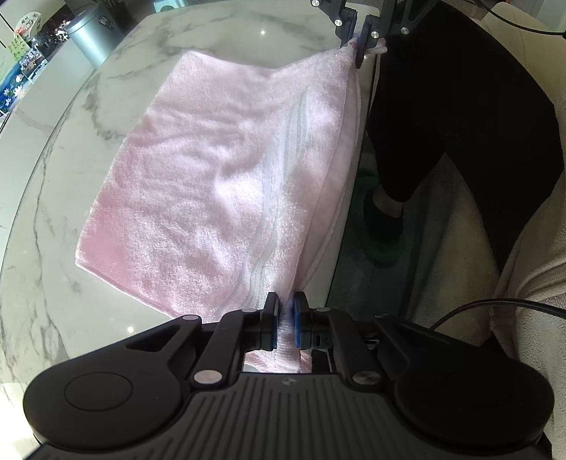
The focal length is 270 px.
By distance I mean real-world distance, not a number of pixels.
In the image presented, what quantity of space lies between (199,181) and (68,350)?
0.272 m

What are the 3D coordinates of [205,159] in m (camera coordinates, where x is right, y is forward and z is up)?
(-0.082, 0.271, 0.075)

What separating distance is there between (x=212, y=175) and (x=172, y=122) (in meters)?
0.101

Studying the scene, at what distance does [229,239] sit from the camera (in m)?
0.243

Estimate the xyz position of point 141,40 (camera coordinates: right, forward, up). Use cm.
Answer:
(-28.7, 38.9, 38.5)

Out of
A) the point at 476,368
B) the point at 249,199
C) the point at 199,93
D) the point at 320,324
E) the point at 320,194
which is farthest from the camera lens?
the point at 199,93

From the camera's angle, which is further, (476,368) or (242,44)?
(242,44)

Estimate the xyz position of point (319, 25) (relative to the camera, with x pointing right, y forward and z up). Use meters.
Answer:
(0.055, 0.332, 0.324)

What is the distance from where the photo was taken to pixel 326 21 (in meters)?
0.335

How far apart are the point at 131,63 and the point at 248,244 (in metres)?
0.421

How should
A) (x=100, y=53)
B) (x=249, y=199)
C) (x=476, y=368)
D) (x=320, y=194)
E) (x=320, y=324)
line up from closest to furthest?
(x=476, y=368) < (x=320, y=324) < (x=320, y=194) < (x=249, y=199) < (x=100, y=53)

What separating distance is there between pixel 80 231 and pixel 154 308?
158 millimetres

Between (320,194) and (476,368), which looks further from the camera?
(320,194)

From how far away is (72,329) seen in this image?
240mm

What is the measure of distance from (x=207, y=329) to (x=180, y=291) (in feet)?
0.523

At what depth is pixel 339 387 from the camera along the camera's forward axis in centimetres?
5.6

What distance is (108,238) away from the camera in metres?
0.260

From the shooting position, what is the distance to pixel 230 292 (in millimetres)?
228

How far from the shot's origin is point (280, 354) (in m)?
0.140

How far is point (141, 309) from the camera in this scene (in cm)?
23.6

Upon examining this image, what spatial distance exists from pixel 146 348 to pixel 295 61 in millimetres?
356

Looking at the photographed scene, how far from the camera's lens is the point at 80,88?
0.374 m

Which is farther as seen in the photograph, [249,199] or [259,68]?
[259,68]
